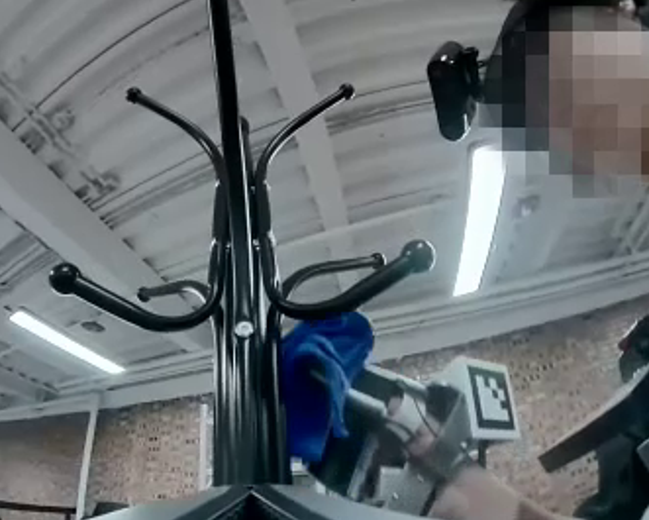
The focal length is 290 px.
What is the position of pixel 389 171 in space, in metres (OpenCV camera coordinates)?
(0.425, -0.575, 2.027)

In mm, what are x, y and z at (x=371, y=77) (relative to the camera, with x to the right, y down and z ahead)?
(280, -967, 1582)

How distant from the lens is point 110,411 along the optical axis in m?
2.769

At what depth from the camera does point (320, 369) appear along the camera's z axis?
0.626 ft

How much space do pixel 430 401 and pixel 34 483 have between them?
5.183 m

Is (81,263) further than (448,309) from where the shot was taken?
No

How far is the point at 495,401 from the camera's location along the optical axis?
212 millimetres

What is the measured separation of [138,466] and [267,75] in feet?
12.173

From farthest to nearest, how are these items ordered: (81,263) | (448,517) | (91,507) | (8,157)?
(91,507) > (81,263) > (8,157) > (448,517)

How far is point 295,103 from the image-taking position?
144.1cm

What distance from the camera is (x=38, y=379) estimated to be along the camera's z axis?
2782 mm

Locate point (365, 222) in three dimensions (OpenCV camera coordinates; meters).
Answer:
(0.244, -0.221, 1.845)

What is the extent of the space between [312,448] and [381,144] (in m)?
1.920

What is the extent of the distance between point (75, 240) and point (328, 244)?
179.4 centimetres

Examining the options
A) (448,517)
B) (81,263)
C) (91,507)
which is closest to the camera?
(448,517)

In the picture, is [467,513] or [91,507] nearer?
[467,513]

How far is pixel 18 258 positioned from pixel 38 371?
2.286 metres

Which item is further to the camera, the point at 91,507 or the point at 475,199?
the point at 91,507

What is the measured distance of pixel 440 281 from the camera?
2986 millimetres

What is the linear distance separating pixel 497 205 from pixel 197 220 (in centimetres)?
181.8

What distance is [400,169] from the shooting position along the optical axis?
2032 millimetres

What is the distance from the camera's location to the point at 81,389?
284.4cm

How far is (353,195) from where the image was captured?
210.7 cm
